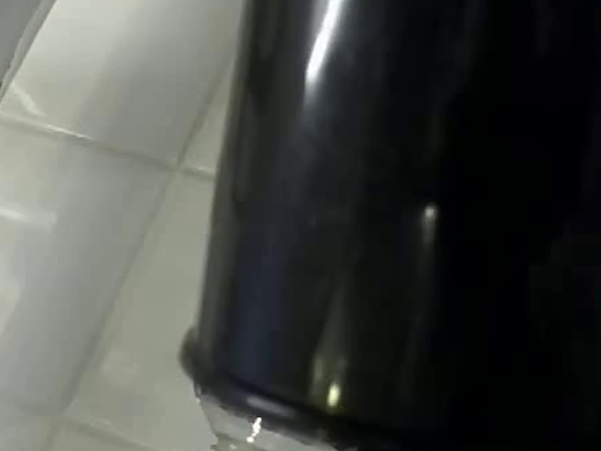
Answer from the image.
Is the distance from the camera to the surface at [474, 44] greater than the distance to the surface at [18, 403]?
Answer:
no
Is the distance from the camera to the black cup at pixel [493, 169] greater than the distance to the surface at [164, 340]?
Answer:
no
Is the distance from the camera to the surface at [255, 361] greater than the distance to the surface at [168, 228]?
Answer:
no
Is the distance from the camera to the surface at [128, 298] greater than the distance to the surface at [546, 18]?
Answer:
yes
Distance of the surface at [546, 18] relative to the surface at [128, 298]? Round it.
Answer:
30 cm
What is the Euclidean distance between the surface at [474, 44] and the surface at [164, 340]? Round it.
Answer:
29 cm
